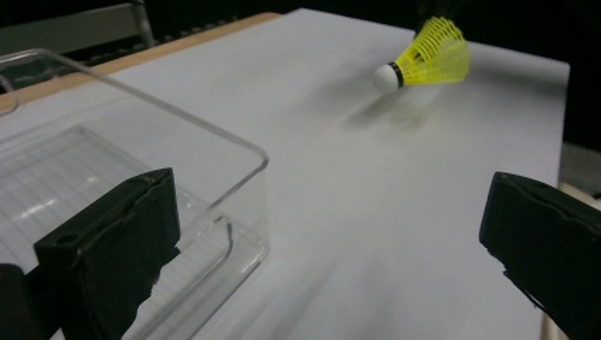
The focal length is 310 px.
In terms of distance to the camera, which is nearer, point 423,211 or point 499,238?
point 499,238

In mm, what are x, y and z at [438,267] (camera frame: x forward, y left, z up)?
(203, -91, -64)

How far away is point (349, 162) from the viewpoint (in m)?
0.281

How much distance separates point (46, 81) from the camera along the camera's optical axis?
27.3 cm

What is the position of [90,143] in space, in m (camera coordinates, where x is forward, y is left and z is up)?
(0.289, 0.200, 0.025)

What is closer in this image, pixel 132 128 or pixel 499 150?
pixel 132 128

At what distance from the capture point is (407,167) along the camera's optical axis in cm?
27.9

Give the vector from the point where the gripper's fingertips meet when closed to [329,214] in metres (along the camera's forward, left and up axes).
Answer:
(0.120, -0.012, -0.026)

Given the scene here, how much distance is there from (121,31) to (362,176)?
1906mm

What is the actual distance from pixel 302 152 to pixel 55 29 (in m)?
1.742

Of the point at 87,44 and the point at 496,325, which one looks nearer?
the point at 496,325

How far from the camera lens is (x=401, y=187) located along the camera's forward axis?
0.258m

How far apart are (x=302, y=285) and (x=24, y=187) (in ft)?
0.772

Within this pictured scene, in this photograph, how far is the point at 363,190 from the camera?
255 millimetres

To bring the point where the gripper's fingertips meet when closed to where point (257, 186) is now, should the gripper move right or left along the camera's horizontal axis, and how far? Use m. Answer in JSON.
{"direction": "left", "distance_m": 0.031}

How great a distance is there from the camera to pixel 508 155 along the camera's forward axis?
299 millimetres

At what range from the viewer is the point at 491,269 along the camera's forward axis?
7.97 inches

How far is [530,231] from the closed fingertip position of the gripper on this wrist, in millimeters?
61

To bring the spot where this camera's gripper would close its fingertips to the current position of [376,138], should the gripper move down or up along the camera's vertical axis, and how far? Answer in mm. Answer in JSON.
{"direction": "up", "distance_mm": 40}

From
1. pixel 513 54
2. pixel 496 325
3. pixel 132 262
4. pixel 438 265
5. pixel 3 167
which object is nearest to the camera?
pixel 132 262

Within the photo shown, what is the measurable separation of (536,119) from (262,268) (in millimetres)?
358

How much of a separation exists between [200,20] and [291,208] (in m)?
2.096

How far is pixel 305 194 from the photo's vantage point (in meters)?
0.248

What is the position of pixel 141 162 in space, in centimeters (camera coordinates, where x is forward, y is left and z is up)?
(27.0, 14.1, 0.7)

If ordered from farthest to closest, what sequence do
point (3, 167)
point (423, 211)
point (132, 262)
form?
point (3, 167) > point (423, 211) > point (132, 262)

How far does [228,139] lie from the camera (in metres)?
0.168

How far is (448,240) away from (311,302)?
0.363 ft
